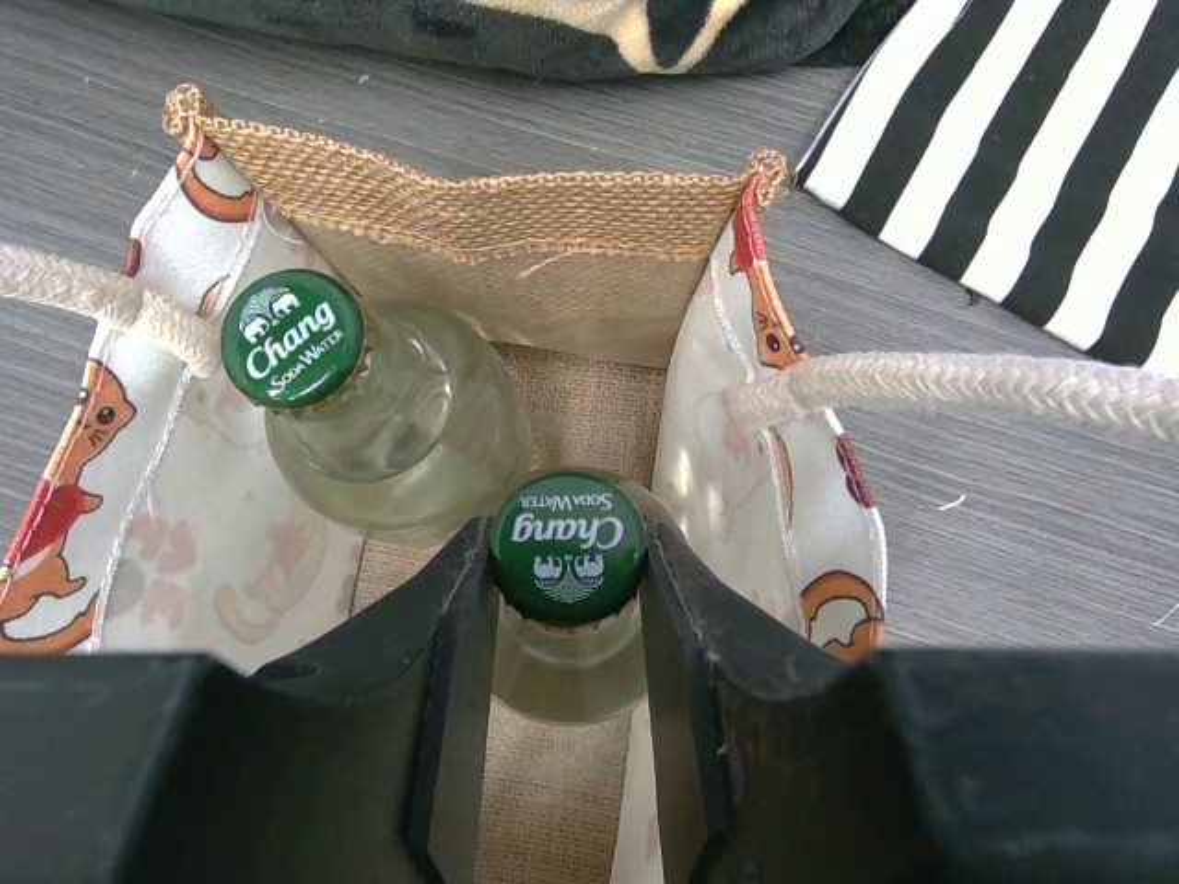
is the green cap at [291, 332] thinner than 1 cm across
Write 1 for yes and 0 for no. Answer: 0
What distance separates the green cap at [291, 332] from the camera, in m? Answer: roughly 0.128 m
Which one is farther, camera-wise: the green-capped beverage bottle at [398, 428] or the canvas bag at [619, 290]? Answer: the canvas bag
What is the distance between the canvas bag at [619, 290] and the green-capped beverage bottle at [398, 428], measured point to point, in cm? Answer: roughly 7.2 cm
